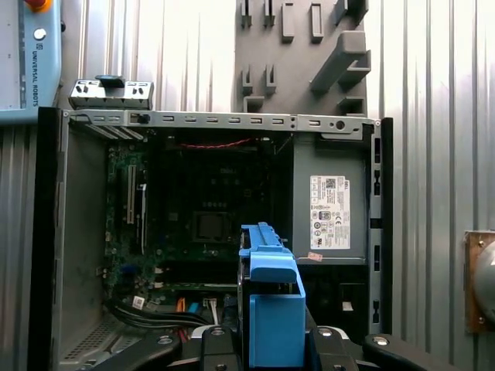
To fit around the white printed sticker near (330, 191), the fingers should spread 42mm.
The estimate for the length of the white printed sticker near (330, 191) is 77mm.
